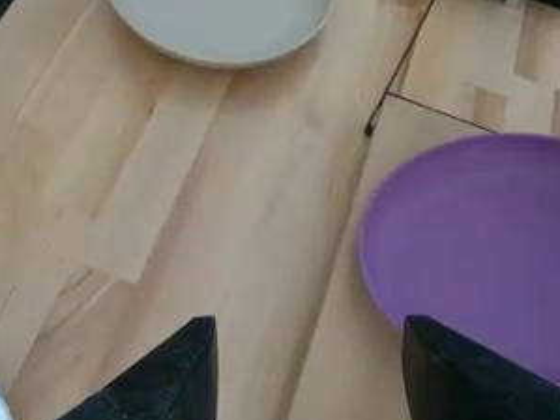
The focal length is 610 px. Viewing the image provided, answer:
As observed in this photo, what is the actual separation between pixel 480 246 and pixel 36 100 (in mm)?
350

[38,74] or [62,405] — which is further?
[38,74]

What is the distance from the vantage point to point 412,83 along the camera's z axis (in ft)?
1.769

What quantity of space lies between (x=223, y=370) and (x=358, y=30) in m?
0.328

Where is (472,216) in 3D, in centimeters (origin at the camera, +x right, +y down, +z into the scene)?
(13.6, 0.5, 43.3)

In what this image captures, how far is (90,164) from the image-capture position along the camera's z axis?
45.3 centimetres

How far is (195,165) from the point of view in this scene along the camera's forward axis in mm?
467

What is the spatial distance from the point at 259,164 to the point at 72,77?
6.53 inches

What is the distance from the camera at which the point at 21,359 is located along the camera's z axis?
0.383 m

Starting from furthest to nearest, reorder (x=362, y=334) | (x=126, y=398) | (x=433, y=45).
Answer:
1. (x=433, y=45)
2. (x=362, y=334)
3. (x=126, y=398)

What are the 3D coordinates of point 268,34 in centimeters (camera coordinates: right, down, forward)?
(-1.1, -15.3, 53.6)

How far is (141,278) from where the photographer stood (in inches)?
16.56

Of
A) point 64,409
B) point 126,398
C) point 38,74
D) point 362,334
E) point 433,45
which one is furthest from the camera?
point 433,45

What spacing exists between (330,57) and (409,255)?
0.208 meters

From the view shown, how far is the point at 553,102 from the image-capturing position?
1.830 feet

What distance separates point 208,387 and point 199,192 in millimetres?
373

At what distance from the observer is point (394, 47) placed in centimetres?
55.4

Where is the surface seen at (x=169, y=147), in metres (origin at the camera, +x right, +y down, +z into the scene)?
(-0.086, -0.048, 0.470)

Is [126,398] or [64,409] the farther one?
[64,409]

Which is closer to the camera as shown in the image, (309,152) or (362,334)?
(362,334)

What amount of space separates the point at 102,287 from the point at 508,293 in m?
0.278

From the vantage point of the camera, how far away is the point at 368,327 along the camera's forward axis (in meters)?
0.429

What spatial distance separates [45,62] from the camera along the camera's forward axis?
19.09 inches
